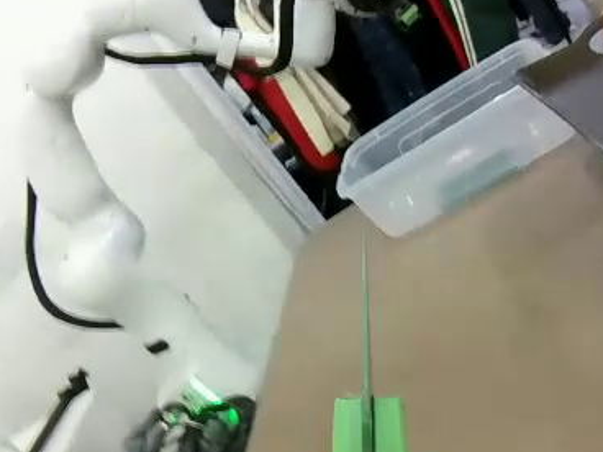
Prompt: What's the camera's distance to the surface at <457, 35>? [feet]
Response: 5.6 feet

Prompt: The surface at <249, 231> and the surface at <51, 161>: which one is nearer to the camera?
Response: the surface at <51, 161>

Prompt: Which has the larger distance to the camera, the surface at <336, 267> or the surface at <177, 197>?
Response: the surface at <177, 197>

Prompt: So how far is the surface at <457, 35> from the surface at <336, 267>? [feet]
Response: 3.8 feet

